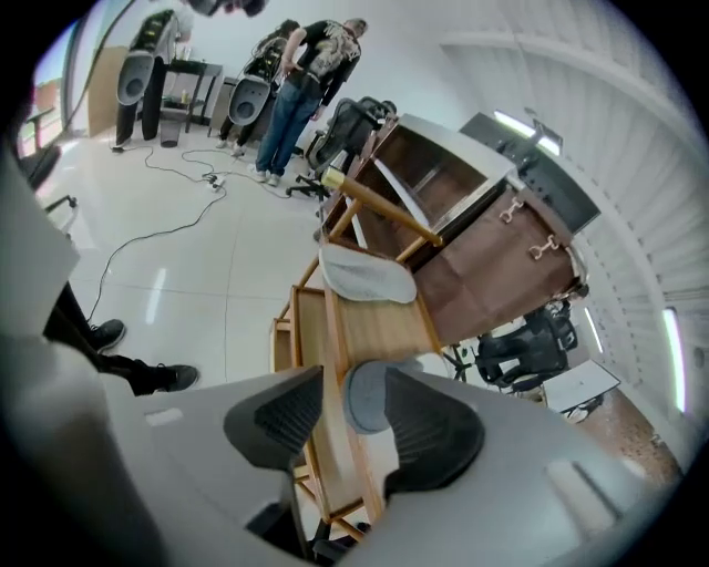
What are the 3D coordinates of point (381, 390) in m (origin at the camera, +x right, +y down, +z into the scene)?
(0.035, 0.141, 0.198)

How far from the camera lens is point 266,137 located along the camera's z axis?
1059 mm

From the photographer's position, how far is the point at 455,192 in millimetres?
827

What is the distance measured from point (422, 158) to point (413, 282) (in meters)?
0.948

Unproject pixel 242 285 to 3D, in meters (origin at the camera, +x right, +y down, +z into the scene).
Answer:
(-0.625, 0.007, 0.825)

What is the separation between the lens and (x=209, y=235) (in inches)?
32.94

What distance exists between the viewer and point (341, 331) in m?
0.251

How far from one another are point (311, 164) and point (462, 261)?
1.497 meters

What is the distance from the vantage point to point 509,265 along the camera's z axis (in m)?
0.322

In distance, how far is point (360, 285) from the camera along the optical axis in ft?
1.003

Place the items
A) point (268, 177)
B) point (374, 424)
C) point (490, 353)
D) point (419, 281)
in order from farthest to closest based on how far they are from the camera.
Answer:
point (268, 177) > point (490, 353) > point (419, 281) > point (374, 424)

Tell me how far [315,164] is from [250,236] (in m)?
0.854

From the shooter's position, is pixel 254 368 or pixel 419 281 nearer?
pixel 419 281

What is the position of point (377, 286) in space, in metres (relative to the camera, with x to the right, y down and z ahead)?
(0.044, 0.005, 0.336)

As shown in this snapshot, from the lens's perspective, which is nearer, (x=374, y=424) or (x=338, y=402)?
(x=374, y=424)

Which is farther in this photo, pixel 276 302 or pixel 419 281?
pixel 276 302

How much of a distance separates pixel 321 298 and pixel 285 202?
4.322 feet

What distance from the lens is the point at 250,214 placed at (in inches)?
43.63

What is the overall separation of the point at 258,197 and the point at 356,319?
1.519m

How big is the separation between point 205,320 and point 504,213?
118.2 centimetres

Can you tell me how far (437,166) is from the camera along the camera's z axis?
0.931m

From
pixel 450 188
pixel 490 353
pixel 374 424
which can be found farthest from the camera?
pixel 490 353

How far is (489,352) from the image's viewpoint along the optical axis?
1098mm
